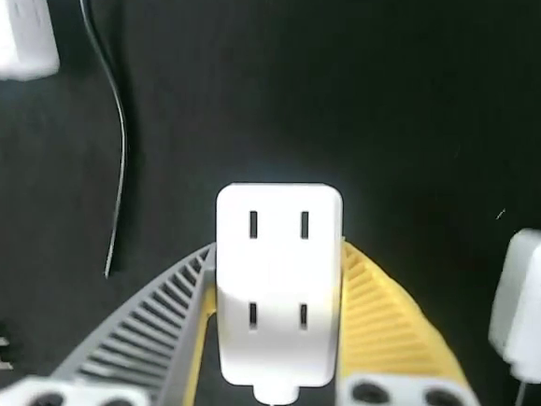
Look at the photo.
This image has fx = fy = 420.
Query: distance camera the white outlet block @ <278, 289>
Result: 11.2 centimeters or so.
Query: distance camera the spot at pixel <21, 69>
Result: 16.3 centimeters or so.
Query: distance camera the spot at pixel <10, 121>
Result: 18.2 centimeters or so.
